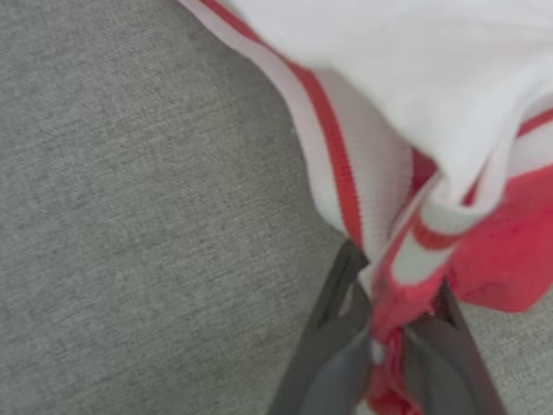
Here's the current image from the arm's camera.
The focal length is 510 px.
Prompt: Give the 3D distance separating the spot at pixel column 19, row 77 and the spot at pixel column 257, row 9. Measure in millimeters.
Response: That's roughly 67 mm.

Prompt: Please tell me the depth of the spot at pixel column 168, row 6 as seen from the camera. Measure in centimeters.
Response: Maybe 14.5 cm.

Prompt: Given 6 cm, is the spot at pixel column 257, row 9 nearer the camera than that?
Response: No

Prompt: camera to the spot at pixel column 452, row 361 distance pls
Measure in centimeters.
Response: About 7.1 cm.

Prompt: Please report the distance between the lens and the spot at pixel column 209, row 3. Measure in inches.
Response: Its depth is about 5.5 in.

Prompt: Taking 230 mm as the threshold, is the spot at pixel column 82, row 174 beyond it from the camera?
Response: No

